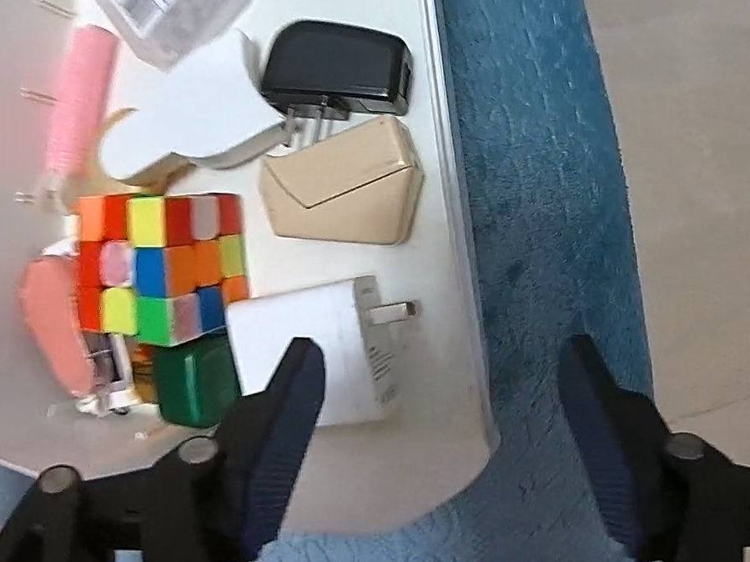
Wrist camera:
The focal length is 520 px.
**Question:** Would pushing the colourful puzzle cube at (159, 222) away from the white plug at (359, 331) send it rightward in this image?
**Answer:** No.

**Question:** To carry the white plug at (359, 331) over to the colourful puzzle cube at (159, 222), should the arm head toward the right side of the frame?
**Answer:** No.

